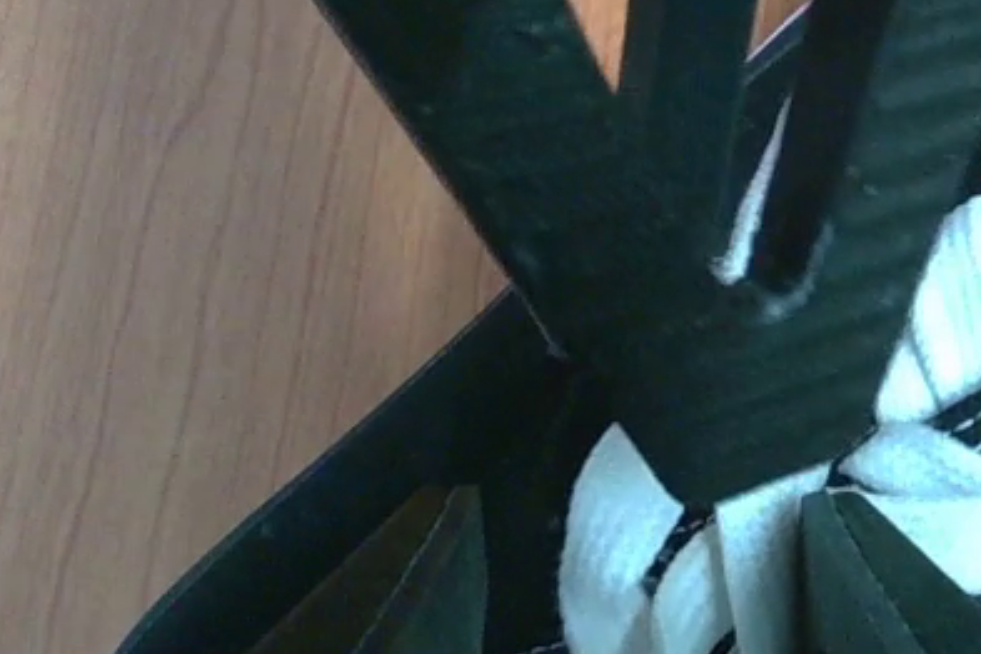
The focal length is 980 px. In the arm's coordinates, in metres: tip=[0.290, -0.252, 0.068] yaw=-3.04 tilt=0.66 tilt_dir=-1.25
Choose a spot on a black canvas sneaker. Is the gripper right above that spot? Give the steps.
Black canvas sneaker: pixel (675, 532)
Where the gripper would land: (642, 552)
Gap right in the picture ≈ 0.003 m
Gap up in the picture ≈ 0.002 m
Picture right, in the arm's axes = (cos(yaw), sin(yaw)) = (cos(-3.04), sin(-3.04)) = (-0.995, -0.101)
Picture up, in the arm's axes = (-sin(yaw), cos(yaw)) = (0.101, -0.995)
Move = gap right × picture right + gap up × picture up = 0.003 × (-0.995, -0.101) + 0.002 × (0.101, -0.995) = (-0.003, -0.002) m
New position = tip + move = (0.290, -0.252) + (-0.003, -0.002) = (0.287, -0.254) m
Length of the move = √((-0.003)² + (-0.002)²) = 0.004 m
Lined up (within 0.02 m)? 0.004 < 0.02, so yes
